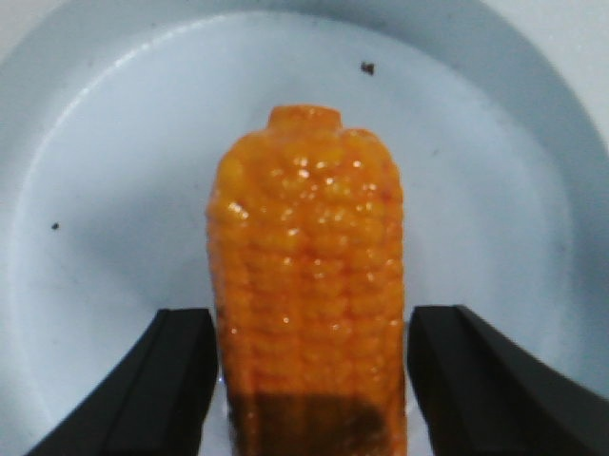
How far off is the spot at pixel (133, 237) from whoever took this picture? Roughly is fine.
14 cm
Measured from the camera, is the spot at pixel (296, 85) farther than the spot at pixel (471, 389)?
Yes
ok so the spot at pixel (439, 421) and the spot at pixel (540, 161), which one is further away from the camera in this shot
The spot at pixel (540, 161)
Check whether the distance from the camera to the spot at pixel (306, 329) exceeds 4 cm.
Yes
